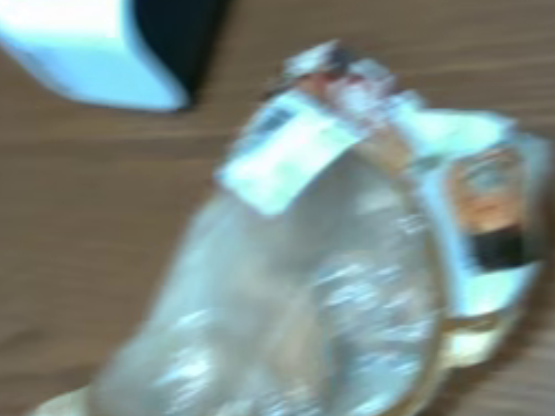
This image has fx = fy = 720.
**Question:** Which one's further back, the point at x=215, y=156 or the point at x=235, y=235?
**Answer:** The point at x=215, y=156.

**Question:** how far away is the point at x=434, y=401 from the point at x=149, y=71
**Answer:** Around 6.6 inches.

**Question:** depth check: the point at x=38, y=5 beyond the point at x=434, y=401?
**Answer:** Yes.

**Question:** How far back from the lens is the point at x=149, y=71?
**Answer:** Around 11.5 inches.

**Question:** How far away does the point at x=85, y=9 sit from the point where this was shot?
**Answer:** Around 11.0 inches.

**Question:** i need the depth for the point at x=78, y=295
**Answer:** Around 12.7 inches.

